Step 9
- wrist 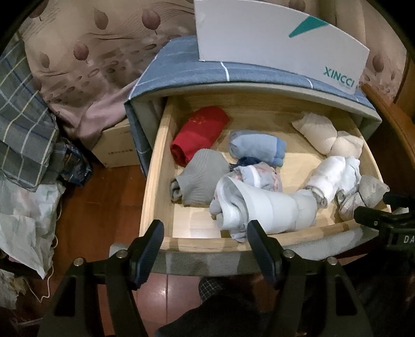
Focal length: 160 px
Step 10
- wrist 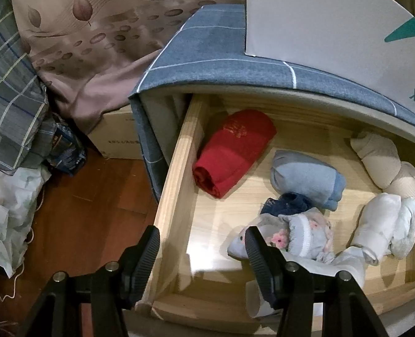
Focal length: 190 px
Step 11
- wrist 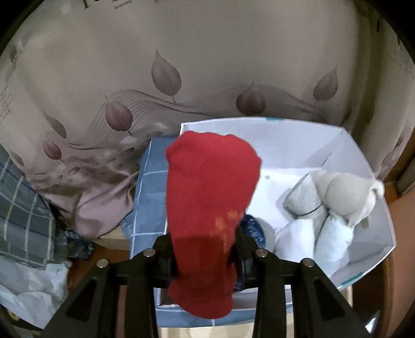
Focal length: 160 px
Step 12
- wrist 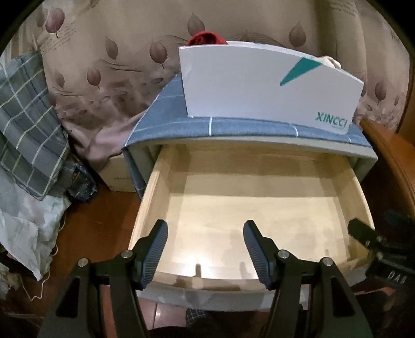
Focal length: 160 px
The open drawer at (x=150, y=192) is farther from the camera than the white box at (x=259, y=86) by 5.6cm.
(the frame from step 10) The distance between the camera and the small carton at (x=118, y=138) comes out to 56.2cm.
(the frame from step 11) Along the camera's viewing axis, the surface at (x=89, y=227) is 46.1cm out.
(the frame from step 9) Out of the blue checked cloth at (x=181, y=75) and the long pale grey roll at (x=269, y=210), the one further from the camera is the blue checked cloth.
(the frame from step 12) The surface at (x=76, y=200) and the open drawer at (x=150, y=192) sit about 82.5cm from each other.
